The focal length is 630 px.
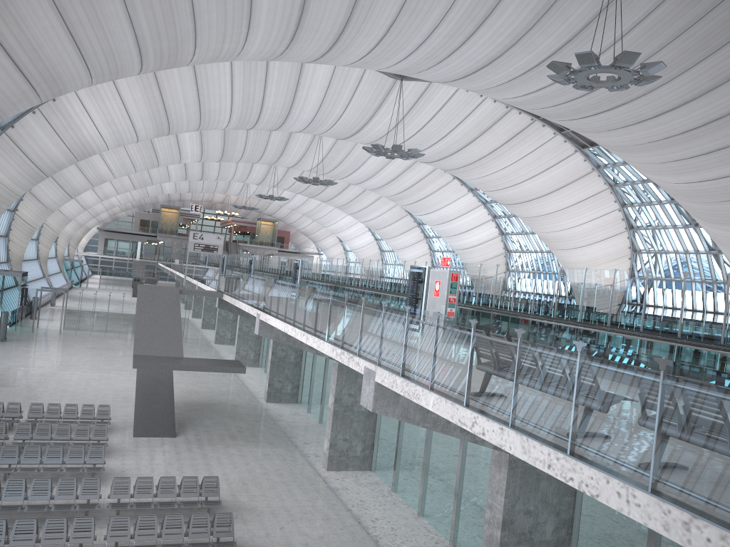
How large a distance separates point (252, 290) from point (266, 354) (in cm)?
1750

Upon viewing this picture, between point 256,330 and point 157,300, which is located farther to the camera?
point 157,300

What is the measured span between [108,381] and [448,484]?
20317 millimetres

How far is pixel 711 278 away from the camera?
38.9ft

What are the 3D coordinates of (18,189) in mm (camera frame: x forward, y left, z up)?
(39707, 21783, 5261)

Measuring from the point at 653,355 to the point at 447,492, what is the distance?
7499 millimetres

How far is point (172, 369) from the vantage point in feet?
67.3

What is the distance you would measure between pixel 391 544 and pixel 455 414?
9.20 meters

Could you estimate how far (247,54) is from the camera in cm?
2805

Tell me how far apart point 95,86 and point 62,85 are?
12.5 m

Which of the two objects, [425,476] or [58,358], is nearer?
[425,476]

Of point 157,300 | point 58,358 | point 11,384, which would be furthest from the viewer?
point 58,358

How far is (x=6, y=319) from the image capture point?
38.9m

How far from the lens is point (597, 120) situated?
113 feet

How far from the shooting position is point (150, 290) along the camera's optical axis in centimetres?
2641

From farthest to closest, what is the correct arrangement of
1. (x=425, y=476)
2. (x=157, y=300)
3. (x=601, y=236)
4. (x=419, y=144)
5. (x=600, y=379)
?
(x=601, y=236), (x=419, y=144), (x=157, y=300), (x=425, y=476), (x=600, y=379)

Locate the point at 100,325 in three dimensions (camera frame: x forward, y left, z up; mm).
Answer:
(45516, 19016, -3721)

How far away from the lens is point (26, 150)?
123 feet

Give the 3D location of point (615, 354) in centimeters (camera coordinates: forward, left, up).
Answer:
(539, -214, -69)

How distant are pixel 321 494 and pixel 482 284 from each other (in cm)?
785

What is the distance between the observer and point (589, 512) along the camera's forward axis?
11.6m

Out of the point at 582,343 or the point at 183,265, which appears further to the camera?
the point at 183,265

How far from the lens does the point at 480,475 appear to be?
15.1 meters
